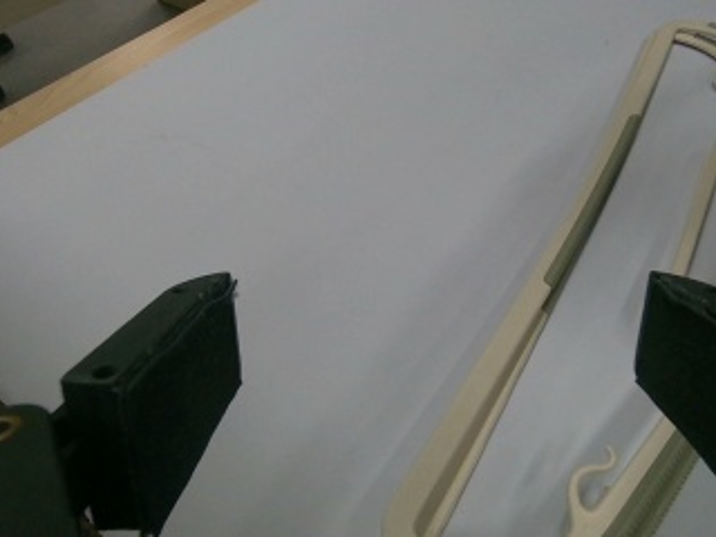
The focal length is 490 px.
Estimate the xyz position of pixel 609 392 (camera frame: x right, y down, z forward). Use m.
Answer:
(0.108, 0.053, 0.201)

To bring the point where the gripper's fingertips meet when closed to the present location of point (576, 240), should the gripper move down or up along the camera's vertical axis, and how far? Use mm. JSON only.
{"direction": "up", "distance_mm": 22}

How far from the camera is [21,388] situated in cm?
24.1

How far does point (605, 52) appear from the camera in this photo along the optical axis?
0.348 m

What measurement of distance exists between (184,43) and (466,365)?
0.379 m

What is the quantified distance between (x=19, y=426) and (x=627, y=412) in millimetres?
207

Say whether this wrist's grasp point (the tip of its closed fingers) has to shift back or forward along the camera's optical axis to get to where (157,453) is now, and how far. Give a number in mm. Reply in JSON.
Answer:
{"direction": "back", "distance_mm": 43}

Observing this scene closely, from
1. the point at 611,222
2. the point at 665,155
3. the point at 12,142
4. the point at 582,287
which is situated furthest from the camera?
the point at 12,142

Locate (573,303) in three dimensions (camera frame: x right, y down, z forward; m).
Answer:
(0.105, 0.017, 0.229)

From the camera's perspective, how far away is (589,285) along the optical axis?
23.4cm

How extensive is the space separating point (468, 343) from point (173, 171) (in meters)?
0.225

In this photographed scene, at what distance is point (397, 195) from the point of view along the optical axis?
0.944ft

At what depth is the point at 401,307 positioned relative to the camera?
9.47 inches

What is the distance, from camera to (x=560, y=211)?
0.867 ft

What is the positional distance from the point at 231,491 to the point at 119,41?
6.219 ft

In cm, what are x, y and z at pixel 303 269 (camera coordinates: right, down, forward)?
(-2.9, 0.1, 26.4)

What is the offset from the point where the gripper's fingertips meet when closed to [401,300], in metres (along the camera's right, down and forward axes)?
(0.005, 0.009, 0.130)

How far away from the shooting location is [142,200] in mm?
314

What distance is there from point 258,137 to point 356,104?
74mm

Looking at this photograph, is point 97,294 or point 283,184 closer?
point 97,294

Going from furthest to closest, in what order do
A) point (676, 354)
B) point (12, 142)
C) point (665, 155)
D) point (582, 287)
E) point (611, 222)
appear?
point (12, 142), point (665, 155), point (611, 222), point (582, 287), point (676, 354)

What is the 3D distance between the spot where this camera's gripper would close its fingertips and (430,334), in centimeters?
12.1

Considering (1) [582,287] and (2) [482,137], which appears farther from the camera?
(2) [482,137]

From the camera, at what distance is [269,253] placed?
0.896 feet

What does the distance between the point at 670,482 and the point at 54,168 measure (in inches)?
15.58

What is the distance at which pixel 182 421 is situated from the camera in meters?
0.075
